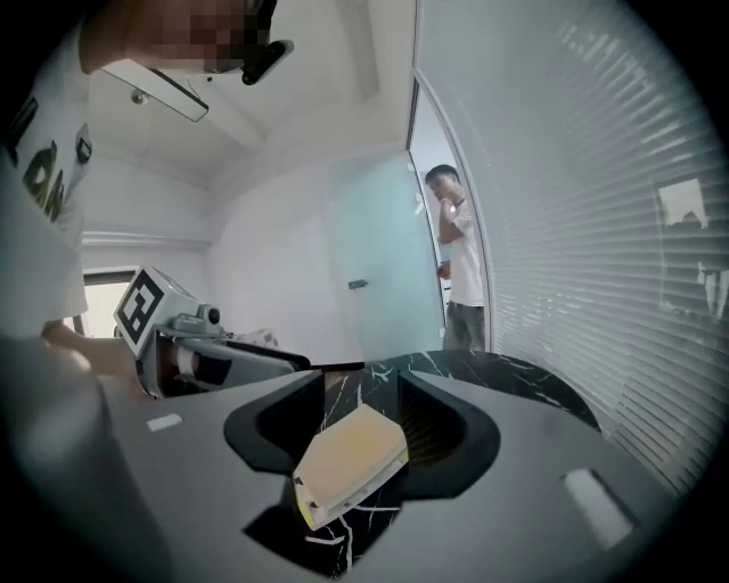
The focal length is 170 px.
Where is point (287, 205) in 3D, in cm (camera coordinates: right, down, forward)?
(-89.4, -94.9, 178.7)

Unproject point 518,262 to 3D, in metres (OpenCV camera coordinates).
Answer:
(0.567, -0.092, 0.506)

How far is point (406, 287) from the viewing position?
5.581 feet

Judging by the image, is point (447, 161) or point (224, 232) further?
point (224, 232)

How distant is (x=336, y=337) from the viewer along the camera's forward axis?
6.074ft

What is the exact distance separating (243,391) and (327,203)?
1.944m

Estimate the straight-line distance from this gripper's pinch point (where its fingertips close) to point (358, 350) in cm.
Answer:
183.6

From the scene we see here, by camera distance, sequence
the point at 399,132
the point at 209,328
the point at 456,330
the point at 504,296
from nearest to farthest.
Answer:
the point at 209,328 < the point at 504,296 < the point at 456,330 < the point at 399,132

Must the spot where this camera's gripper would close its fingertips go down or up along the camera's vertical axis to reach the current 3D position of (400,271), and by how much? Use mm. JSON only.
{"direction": "up", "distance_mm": 212}

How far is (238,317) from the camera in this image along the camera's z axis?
6.635 ft

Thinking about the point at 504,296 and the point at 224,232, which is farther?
the point at 224,232

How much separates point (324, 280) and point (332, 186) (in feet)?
3.414

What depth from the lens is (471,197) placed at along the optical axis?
0.698 meters

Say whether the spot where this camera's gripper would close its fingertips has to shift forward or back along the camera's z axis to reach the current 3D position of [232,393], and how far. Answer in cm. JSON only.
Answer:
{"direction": "back", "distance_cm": 4.1}

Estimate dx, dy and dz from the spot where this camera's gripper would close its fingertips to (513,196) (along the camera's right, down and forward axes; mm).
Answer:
(525, -371, 342)

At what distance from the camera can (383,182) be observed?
163.2cm

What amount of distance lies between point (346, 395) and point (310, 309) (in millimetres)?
1443

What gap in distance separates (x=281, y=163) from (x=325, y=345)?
2.311 metres

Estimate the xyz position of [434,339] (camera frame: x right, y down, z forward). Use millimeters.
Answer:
(737, 556, 1706)

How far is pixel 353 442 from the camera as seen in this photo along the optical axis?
317mm

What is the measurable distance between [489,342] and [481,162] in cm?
85.3

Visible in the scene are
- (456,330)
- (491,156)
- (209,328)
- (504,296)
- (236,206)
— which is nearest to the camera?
(209,328)

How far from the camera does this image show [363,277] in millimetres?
1747

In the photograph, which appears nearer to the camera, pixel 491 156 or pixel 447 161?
pixel 491 156

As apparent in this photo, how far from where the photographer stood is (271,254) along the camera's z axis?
186.6cm

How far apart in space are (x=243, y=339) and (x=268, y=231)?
128.2 centimetres

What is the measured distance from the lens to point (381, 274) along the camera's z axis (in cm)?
172.1
